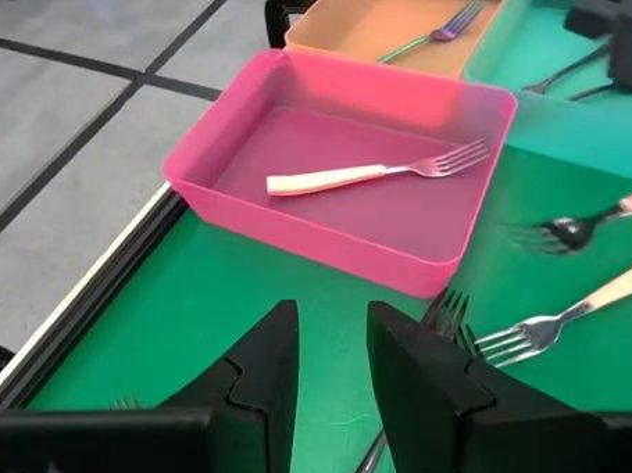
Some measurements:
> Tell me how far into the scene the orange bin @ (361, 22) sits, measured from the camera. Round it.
That's 58 cm.
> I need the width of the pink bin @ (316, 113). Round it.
26 cm wide.
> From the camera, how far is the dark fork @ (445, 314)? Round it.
Close to 34 cm.
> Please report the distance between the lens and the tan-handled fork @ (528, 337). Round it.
Looks like 32 cm.
